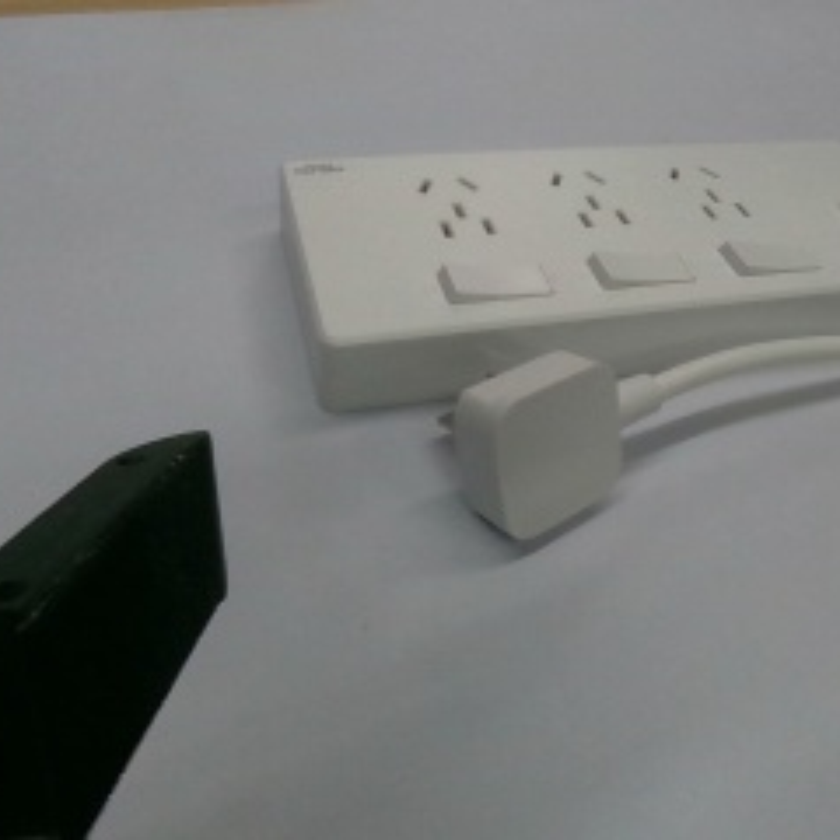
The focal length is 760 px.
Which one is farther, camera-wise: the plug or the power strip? Between the plug and the power strip, the one lying at greater depth is the power strip.
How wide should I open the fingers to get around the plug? A gripper closing on the plug needs an opening of about 39 millimetres.
